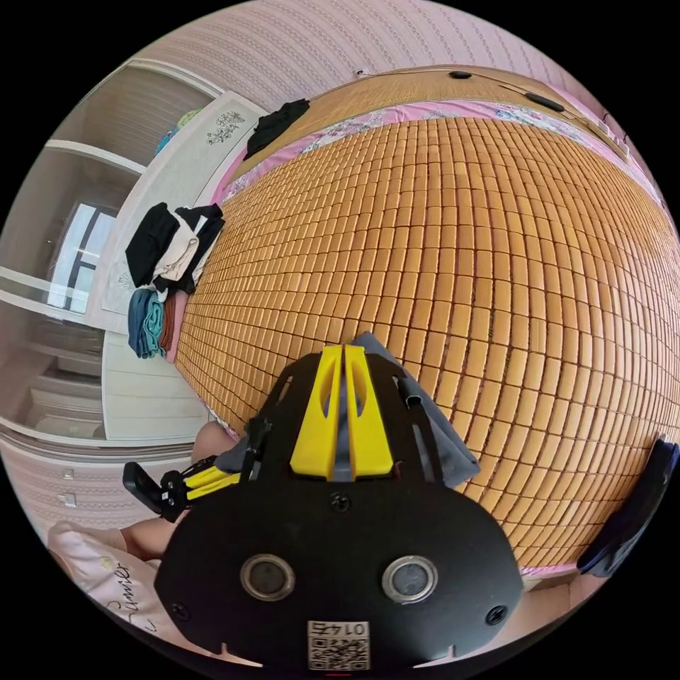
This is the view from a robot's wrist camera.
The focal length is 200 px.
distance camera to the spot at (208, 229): 55.1 centimetres
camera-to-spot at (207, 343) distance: 50.5 centimetres
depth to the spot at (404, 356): 23.2 centimetres
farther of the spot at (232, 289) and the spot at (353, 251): the spot at (232, 289)
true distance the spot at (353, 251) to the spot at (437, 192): 17.1 centimetres
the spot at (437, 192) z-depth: 23.4 centimetres
